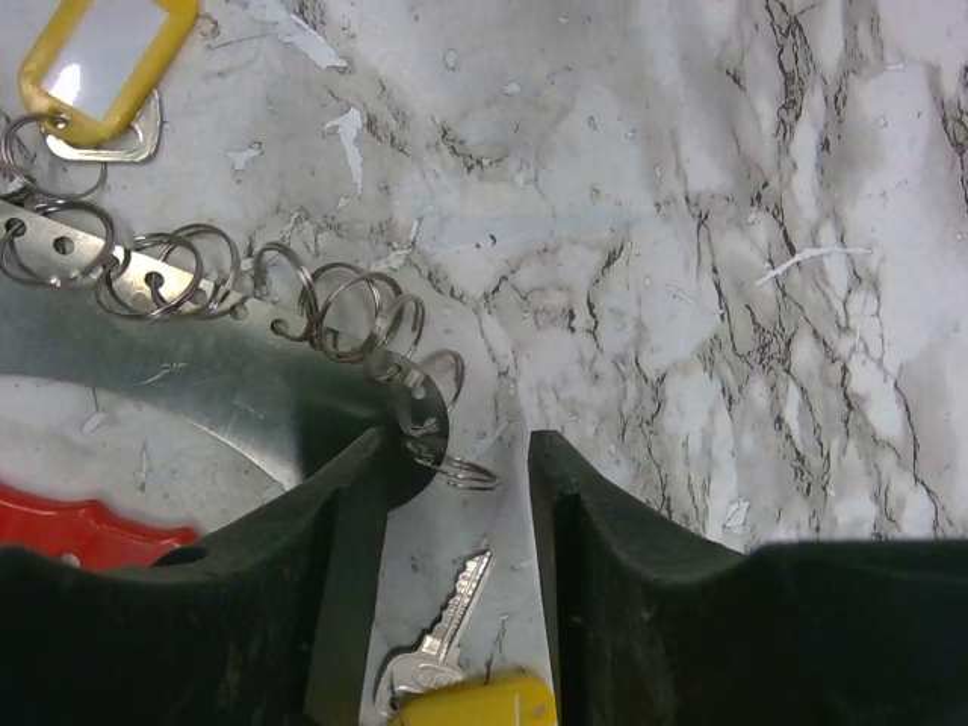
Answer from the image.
Query: If the yellow tag near column 102, row 53 and the yellow-tagged key near column 519, row 702 were accidentally swapped, on which side of the yellow tag near column 102, row 53 would the yellow-tagged key near column 519, row 702 then be, left or right?
Result: left
Query: Which direction, right or left, would the yellow tag near column 102, row 53 travel in this view if relocated farther from the gripper on the same side?
Result: left
Query: Suppose a robot drags the red grip near column 65, row 530 a little to the right. Relative to the image, is that away from the centre or toward the centre?
Result: toward the centre
Query: With respect to the red grip near column 65, row 530, does a leftward slide of the gripper in the camera image move it away from it or toward it?
Result: toward it
